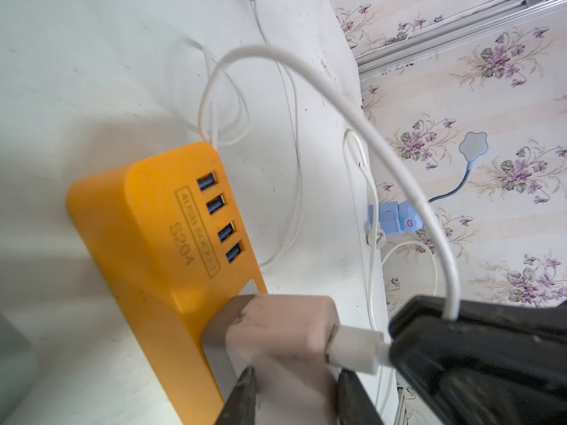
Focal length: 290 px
Operator: How far is the long orange power strip @ column 159, row 239 from where the picture was taken?
Options: 145 mm | 91 mm
Robot: 91 mm
Operator: How much is the distance from the spot at pixel column 455, row 164 to the long orange power strip @ column 159, row 239?
Options: 713 mm | 78 mm | 342 mm | 164 mm
Robot: 713 mm
Operator: Along the viewing direction, how far away is the spot at pixel column 491, row 15?
Options: 303 mm | 608 mm
Robot: 608 mm
Operator: Tell me how far into the scene the small pinkish-beige cube charger @ column 282, row 342 sits, measured from the camera.
Options: 9 mm | 85 mm | 19 mm | 41 mm
Robot: 85 mm
Operator: What's the depth of the spot at pixel column 455, row 164 in this frame?
Options: 164 mm | 643 mm | 408 mm | 259 mm
Robot: 643 mm
Operator: In this photo, does the spot at pixel column 212, row 373 lie less than 50 mm from the point the shot was taken from?
Options: Yes | No
Robot: No
Operator: From where this photo was taken, how far away is the spot at pixel column 464, row 9?
Options: 612 mm | 309 mm
Robot: 612 mm
Operator: Say how far the small pinkish-beige cube charger @ column 282, row 342 is from the spot at pixel column 491, row 15.
Options: 821 mm | 432 mm | 1562 mm
Robot: 821 mm
